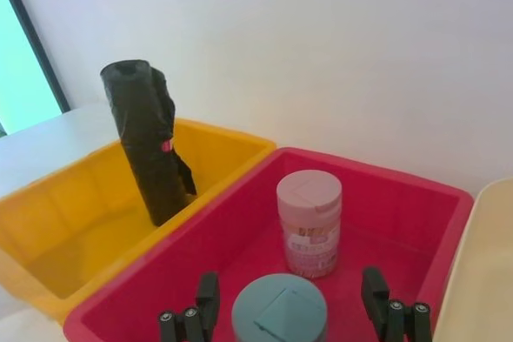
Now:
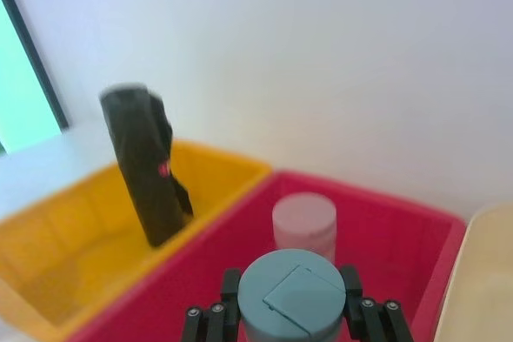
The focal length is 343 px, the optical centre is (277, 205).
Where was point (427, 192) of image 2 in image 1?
[433, 170]
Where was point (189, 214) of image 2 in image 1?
[193, 192]
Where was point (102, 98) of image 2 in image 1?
[102, 71]
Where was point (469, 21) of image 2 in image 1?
out of view
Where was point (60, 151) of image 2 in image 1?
[62, 132]
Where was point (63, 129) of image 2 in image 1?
[64, 111]
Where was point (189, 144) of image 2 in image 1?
[192, 123]
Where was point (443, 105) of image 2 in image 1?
[451, 78]
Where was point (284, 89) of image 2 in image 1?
[288, 65]
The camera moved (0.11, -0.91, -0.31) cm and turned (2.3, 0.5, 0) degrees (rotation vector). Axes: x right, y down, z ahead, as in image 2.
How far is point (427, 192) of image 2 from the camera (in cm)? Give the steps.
Same point in image 1: (433, 170)
Lens distortion: small
Without the rotation = (433, 170) rotated by (-2.3, -0.5, 0) degrees = (429, 184)
Shift in y = 184 - 192 = -8 px, too small to triangulate
Estimated depth ~ 36.0 cm
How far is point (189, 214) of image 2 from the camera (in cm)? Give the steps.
Same point in image 1: (193, 192)
Lens distortion: small
Without the rotation = (193, 192) rotated by (-2.3, -0.5, 0) degrees = (190, 206)
Shift in y = 206 - 214 = -8 px, too small to triangulate
Estimated depth ~ 38.6 cm
